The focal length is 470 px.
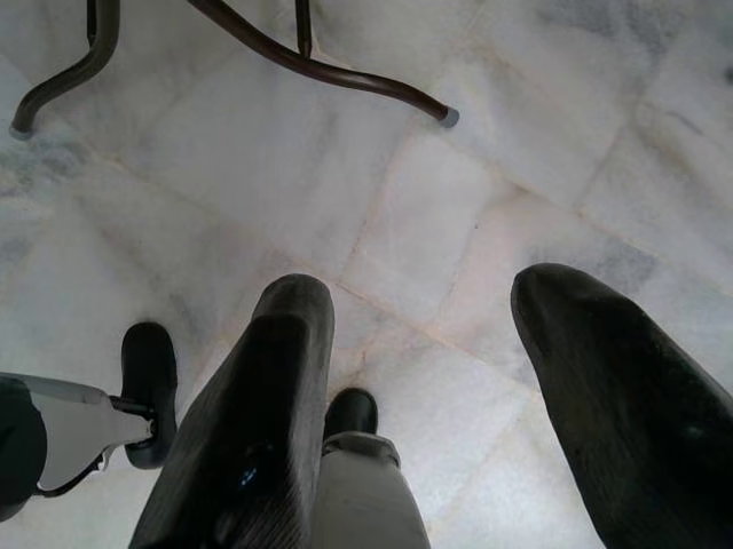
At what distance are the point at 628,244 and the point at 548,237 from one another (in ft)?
0.370

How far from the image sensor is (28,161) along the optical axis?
0.674 m

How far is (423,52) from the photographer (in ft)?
2.236

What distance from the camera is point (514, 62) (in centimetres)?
68.0

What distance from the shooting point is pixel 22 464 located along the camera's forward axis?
0.310 meters

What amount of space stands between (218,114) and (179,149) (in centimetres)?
7.5

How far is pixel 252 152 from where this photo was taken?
66.6cm

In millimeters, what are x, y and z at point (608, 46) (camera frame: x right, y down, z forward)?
(357, -332, 684)

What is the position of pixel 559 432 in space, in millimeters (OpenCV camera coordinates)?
(34, 29, 82)

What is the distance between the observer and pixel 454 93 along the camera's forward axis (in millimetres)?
674

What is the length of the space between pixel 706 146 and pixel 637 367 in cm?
77.5

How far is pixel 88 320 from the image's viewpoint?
0.648 meters

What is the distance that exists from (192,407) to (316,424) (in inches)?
0.72

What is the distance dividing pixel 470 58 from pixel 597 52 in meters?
0.189

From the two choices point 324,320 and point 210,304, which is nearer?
point 324,320

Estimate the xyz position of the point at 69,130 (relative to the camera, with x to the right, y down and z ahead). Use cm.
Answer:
(-43.8, -20.4, 67.6)

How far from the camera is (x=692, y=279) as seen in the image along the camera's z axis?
2.101 ft

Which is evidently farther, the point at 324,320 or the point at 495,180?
the point at 495,180

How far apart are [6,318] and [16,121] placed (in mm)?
275

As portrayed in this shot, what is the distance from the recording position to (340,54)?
26.87 inches
